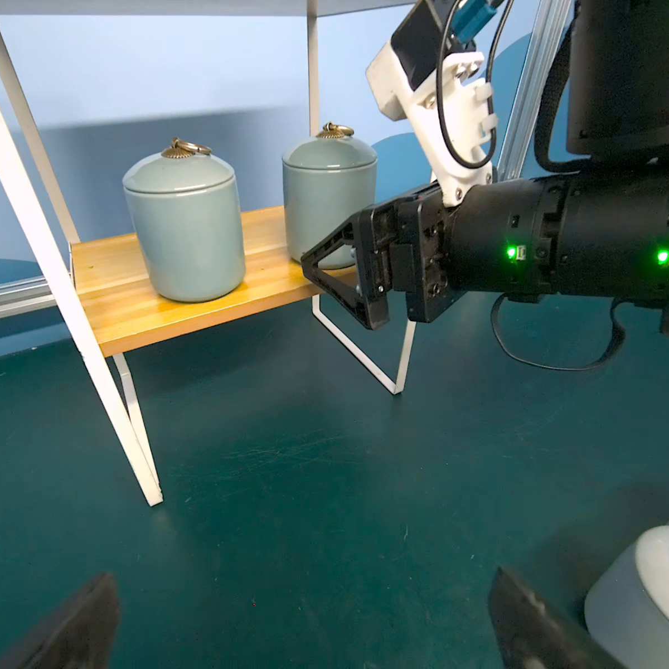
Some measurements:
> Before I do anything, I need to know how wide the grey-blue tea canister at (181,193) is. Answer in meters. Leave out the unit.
0.071
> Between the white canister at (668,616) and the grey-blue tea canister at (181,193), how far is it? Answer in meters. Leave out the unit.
0.344
